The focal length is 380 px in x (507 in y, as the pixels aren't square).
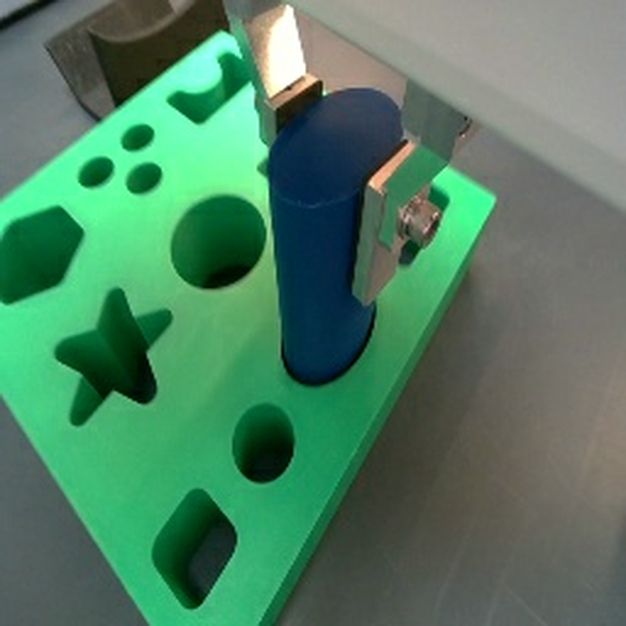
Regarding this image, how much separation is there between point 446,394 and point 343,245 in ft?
0.431

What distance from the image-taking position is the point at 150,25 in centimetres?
36.5

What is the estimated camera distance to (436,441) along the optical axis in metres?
0.212

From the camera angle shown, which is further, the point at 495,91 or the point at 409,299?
the point at 409,299

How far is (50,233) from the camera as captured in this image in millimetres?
232

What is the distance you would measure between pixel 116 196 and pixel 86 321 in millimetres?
66

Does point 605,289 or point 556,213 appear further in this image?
point 556,213

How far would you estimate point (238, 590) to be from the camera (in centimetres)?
13.9

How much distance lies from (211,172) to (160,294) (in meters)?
0.071

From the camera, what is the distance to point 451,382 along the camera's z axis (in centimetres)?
22.6

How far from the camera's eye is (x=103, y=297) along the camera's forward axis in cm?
19.5

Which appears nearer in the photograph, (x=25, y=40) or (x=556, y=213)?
(x=556, y=213)

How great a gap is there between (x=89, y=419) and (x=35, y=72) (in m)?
0.338

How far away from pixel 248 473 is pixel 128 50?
0.247 metres

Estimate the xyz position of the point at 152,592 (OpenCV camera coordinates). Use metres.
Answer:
(-0.056, 0.076, 0.139)

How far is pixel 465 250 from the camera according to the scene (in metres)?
0.205

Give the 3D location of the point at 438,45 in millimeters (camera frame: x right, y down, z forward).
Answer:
(24, -36, 67)

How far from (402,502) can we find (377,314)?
0.248ft

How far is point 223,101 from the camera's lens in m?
0.285

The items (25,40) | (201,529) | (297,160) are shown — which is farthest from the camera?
(25,40)

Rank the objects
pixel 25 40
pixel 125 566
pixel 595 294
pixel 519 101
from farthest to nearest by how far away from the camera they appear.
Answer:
pixel 25 40 → pixel 595 294 → pixel 125 566 → pixel 519 101

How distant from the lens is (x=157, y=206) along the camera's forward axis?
0.221 metres

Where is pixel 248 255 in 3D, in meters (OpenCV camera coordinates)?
(-0.038, -0.030, 0.253)
